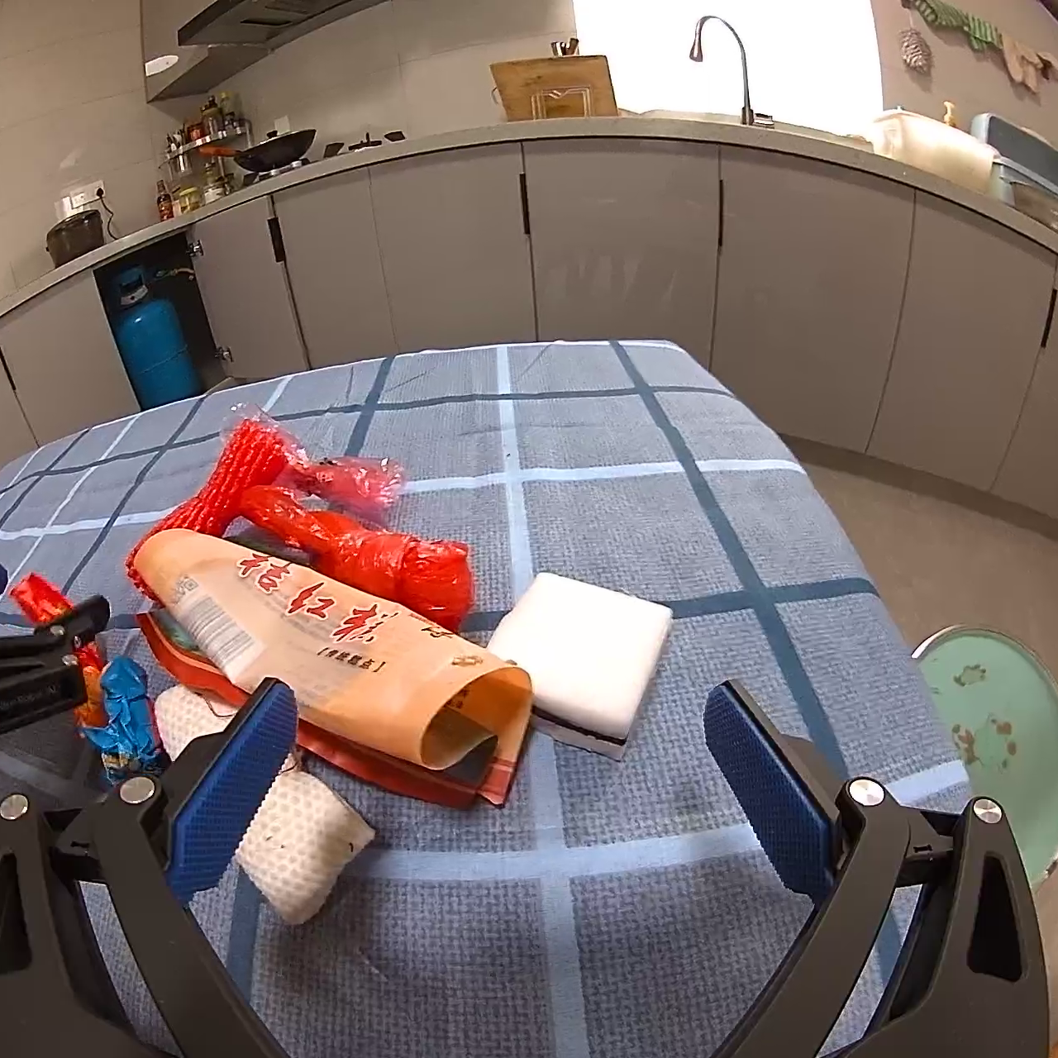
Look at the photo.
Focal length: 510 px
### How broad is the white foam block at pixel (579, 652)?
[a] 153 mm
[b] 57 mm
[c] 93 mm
b

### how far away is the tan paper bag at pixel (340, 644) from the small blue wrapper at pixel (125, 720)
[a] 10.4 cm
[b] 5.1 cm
a

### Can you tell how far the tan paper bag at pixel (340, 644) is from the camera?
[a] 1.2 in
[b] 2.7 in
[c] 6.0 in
c

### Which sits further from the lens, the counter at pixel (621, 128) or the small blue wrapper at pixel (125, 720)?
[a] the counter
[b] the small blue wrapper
a

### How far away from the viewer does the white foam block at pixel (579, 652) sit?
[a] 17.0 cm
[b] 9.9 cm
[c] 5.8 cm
a

